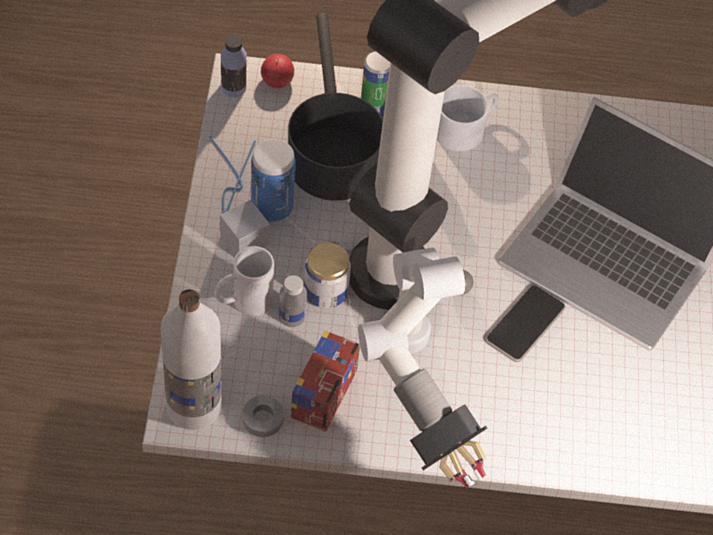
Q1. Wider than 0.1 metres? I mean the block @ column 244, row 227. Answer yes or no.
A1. no

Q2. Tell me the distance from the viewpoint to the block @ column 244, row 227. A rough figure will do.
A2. approximately 2.7 metres

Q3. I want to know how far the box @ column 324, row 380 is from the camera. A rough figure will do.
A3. approximately 2.6 metres

